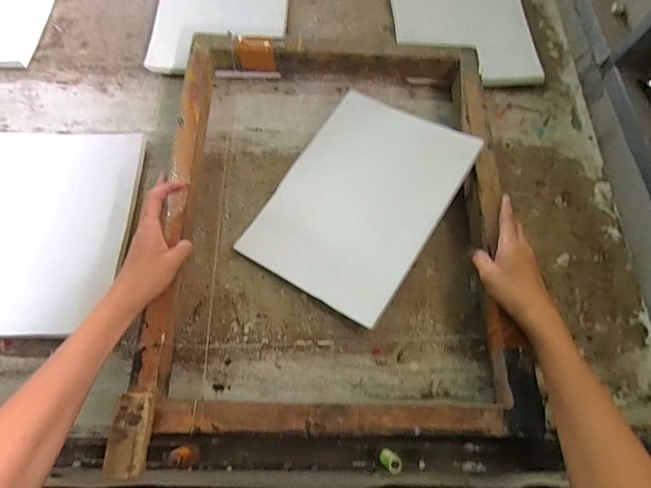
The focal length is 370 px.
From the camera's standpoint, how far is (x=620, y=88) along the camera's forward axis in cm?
85.0

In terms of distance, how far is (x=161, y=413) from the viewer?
34.8 cm

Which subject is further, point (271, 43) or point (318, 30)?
point (318, 30)

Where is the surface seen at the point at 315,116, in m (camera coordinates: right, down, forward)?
(-0.015, -0.184, 0.544)

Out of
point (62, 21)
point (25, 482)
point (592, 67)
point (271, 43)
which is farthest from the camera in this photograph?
point (592, 67)

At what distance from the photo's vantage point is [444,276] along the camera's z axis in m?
0.462

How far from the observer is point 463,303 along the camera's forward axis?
0.448 meters

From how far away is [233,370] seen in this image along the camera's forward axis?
409 millimetres

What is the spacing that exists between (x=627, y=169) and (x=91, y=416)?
1.059 metres

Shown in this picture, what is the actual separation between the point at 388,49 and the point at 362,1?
17.9 cm

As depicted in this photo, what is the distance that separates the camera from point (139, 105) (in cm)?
53.9

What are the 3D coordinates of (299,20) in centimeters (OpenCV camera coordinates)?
(-4.2, -36.3, 61.6)

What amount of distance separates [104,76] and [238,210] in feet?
1.017

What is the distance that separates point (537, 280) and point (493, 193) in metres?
0.126

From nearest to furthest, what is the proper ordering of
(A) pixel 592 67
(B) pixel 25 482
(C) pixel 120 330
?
(B) pixel 25 482 → (C) pixel 120 330 → (A) pixel 592 67

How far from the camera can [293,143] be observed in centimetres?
52.7

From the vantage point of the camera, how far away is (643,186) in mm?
784

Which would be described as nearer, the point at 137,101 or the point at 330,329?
the point at 330,329

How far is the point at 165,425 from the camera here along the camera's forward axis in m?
0.342

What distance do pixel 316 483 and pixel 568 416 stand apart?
0.230m

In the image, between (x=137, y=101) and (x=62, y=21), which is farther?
(x=62, y=21)

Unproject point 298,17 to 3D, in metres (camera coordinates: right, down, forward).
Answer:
(-0.045, -0.370, 0.619)

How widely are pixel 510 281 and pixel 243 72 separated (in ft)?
1.495
